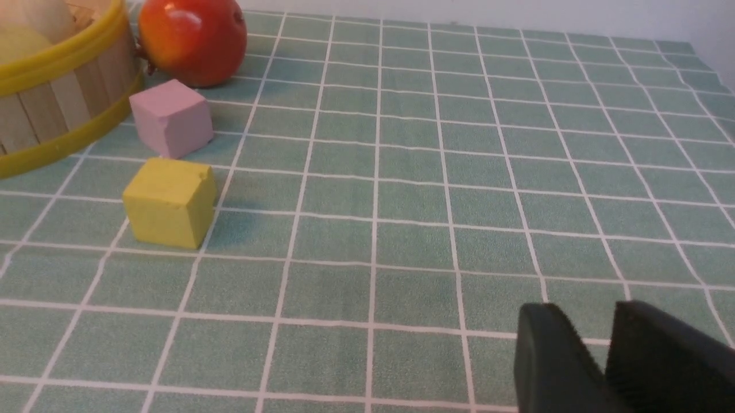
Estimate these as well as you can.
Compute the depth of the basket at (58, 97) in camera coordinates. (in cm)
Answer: Estimated at 32.0 cm.
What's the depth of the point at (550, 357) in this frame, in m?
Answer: Its depth is about 0.091 m.
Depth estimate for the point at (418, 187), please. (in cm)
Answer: Roughly 34.8 cm.
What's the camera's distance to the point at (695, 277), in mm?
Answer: I'd estimate 306 mm.
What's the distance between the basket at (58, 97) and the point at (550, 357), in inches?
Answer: Around 13.1 in.
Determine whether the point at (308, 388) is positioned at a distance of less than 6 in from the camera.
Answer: No
